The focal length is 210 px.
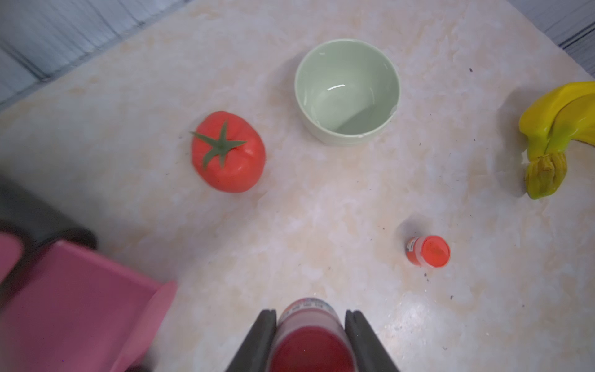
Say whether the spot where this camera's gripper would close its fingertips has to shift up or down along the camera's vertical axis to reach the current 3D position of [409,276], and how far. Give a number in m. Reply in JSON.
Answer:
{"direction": "down", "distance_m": 0.038}

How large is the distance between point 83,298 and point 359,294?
284 millimetres

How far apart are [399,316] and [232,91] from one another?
0.33m

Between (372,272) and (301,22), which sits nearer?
(372,272)

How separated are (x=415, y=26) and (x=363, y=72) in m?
0.17

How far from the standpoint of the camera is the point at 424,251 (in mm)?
215

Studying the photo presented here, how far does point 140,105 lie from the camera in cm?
27.3

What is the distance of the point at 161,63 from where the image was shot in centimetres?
28.7

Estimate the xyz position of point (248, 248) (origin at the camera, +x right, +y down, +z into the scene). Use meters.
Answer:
(-0.063, 0.058, 0.242)

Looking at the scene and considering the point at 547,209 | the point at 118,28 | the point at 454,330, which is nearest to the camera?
the point at 454,330

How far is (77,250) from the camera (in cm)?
19.9

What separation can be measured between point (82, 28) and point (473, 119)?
54.2cm

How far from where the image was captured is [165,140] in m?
0.27

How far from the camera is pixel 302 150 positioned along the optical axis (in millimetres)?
268

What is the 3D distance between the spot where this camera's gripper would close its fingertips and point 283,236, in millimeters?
153

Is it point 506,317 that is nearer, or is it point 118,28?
point 506,317

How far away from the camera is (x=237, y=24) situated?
30.4 cm

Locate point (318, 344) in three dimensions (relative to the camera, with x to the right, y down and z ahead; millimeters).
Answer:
(5, 47, 69)

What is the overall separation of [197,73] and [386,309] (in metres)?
0.37

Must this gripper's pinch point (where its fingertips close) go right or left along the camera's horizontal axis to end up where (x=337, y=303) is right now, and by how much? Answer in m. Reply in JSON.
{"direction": "right", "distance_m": 0.038}

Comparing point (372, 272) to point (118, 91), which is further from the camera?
point (118, 91)

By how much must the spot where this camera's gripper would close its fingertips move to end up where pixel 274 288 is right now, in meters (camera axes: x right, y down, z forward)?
(-0.033, 0.049, 0.139)

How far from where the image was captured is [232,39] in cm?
29.9

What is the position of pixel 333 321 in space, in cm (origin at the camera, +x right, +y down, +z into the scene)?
(1.1, 4.5, 7.9)

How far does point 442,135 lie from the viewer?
28.0cm

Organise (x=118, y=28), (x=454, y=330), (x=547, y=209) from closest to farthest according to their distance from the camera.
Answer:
(x=454, y=330)
(x=547, y=209)
(x=118, y=28)

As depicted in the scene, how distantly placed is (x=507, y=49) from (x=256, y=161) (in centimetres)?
41.0
